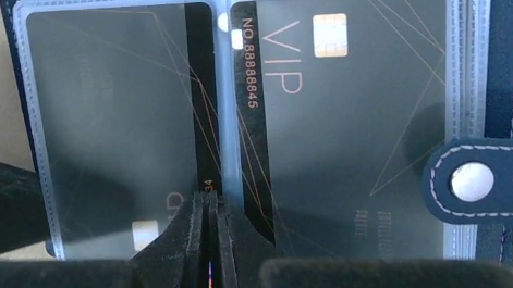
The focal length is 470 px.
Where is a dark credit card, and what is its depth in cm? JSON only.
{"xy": [342, 57], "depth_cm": 12.2}
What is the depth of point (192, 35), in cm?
13.7
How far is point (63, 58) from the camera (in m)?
0.150
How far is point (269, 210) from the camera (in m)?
0.139
